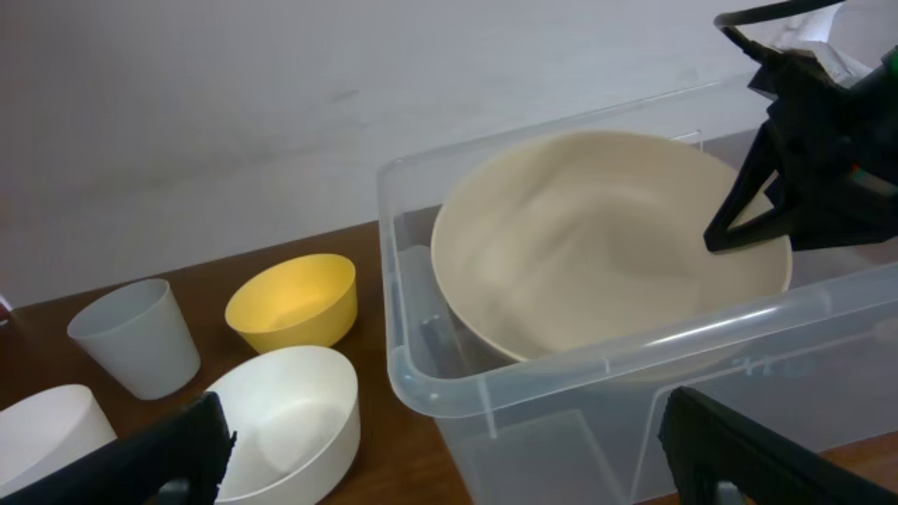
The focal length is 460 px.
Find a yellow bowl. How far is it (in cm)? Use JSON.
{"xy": [295, 306], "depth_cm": 44.6}
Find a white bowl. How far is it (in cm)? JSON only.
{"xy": [288, 394], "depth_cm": 33.9}
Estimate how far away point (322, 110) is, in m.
0.564
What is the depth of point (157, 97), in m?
0.540
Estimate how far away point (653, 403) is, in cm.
18.4
